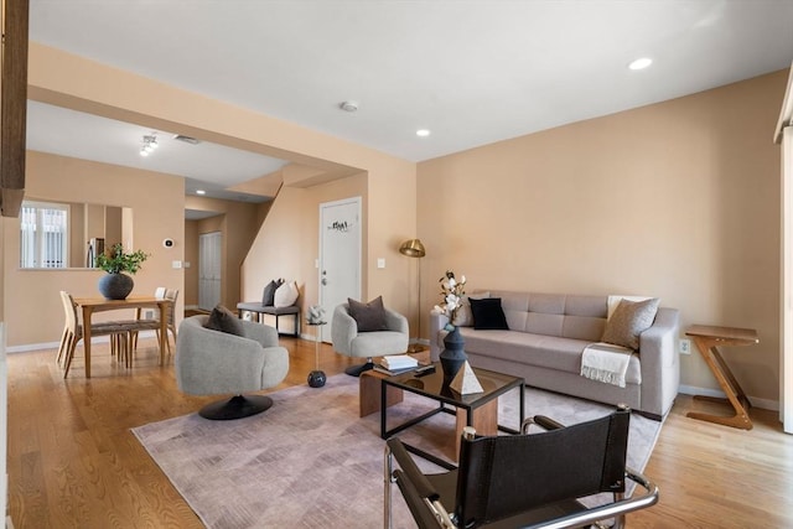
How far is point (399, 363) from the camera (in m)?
2.758
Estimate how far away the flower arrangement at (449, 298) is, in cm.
257.0
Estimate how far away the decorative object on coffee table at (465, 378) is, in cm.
224.4
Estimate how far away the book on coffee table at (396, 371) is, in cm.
267.6
